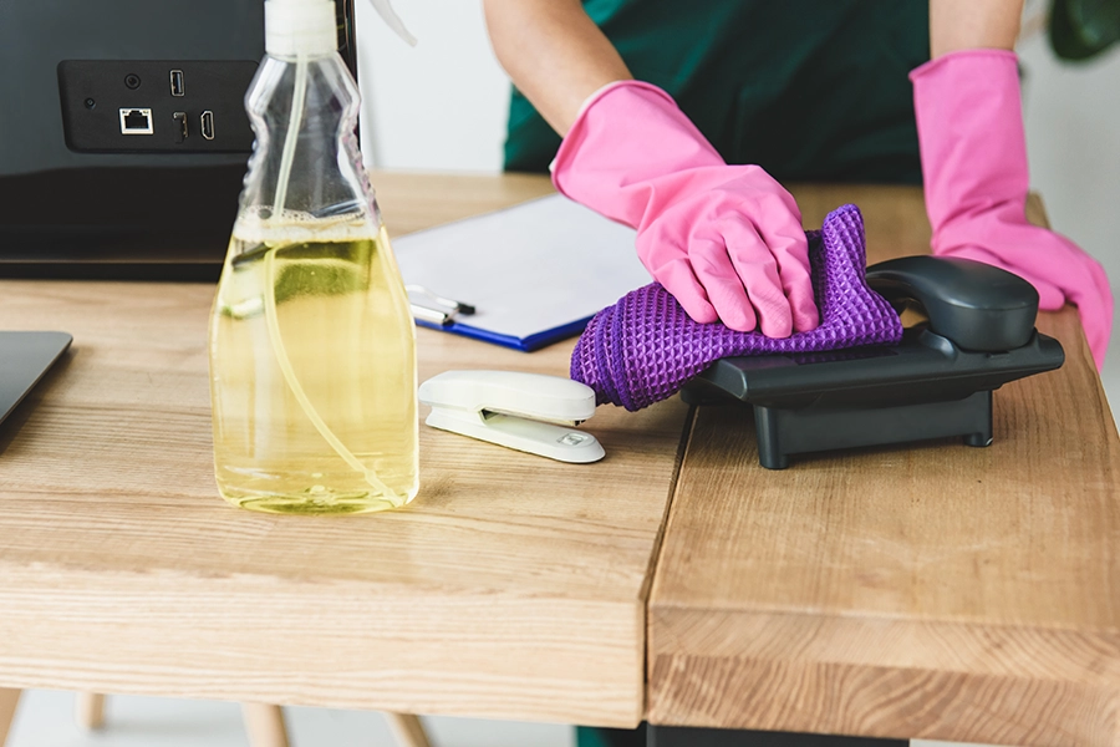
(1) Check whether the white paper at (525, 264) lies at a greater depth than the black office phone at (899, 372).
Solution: yes
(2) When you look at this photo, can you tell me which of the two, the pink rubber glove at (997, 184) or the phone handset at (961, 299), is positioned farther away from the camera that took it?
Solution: the pink rubber glove
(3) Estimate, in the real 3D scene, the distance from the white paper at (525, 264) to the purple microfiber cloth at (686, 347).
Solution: approx. 33.2cm
